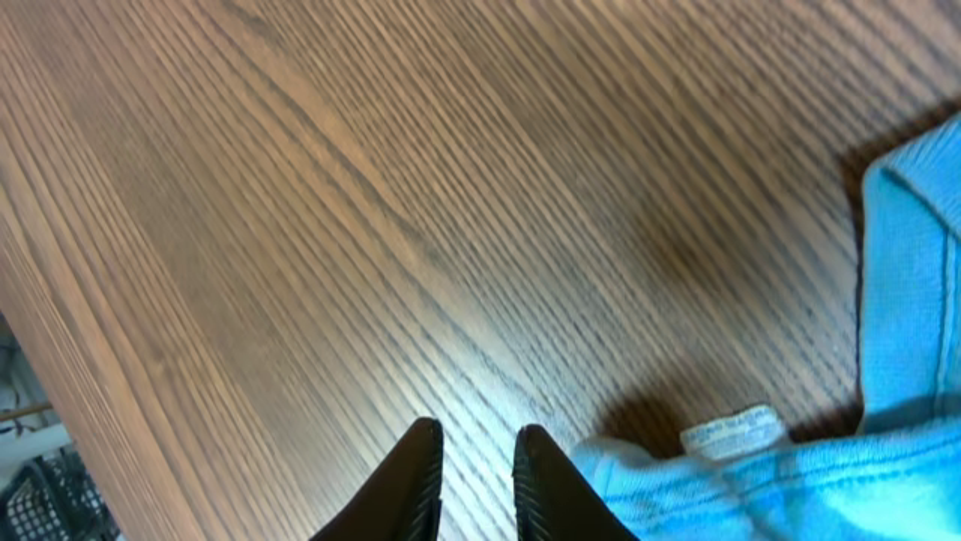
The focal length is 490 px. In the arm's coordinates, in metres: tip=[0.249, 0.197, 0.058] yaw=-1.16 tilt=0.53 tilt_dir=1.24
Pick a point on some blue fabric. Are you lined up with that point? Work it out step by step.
Blue fabric: at (868, 486)
Going straight down, the gripper lands at: (562, 358)
Error right in the image ≈ 0.081 m
Error up in the image ≈ -0.022 m
Image right, in the arm's axes = (cos(yaw), sin(yaw)) = (cos(-1.16), sin(-1.16)) = (0.399, -0.917)
Image up, in the arm's axes = (-sin(yaw), cos(yaw)) = (0.917, 0.399)
Move = error right × image right + error up × image up = 0.081 × (0.399, -0.917) + (-0.022) × (0.917, 0.399) = (0.012, -0.083) m
Goal = tip + move = (0.249, 0.197) + (0.012, -0.083) = (0.261, 0.114) m
Length of the move = √(0.012² + (-0.083)²) = 0.084 m
Lined up (within 0.02 m)? 0.084 ≥ 0.02, so no
